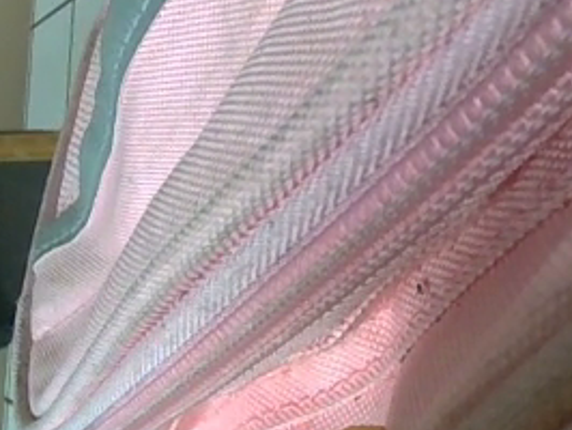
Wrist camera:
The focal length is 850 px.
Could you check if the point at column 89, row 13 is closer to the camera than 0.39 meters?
No.
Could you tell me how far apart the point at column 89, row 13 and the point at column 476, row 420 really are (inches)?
Best guess: 22.9 inches.
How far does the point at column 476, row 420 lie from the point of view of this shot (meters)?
0.068 meters from the camera.
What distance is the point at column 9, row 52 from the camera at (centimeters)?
Somewhere near 76.7 centimeters.
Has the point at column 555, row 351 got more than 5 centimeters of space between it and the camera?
Yes.
